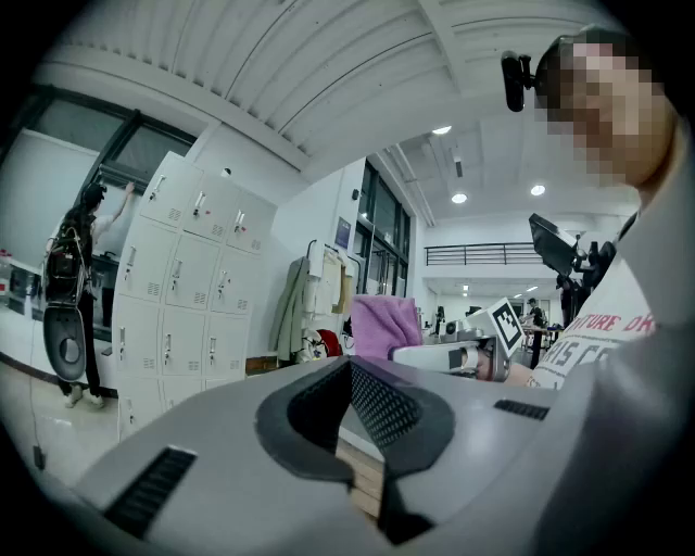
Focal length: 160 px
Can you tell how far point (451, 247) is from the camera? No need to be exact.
217 in
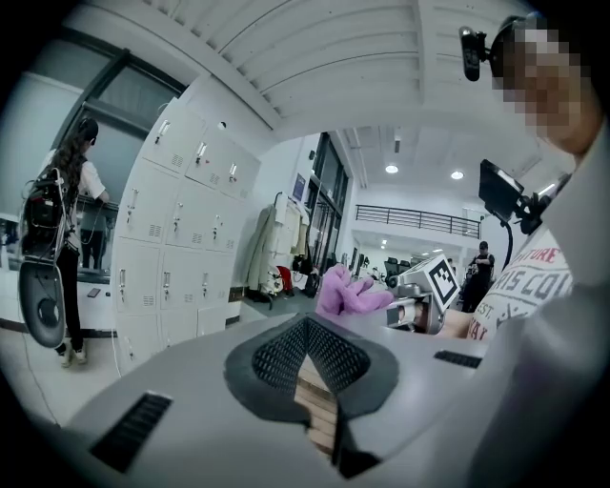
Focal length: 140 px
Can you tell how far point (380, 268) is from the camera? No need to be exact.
275 in
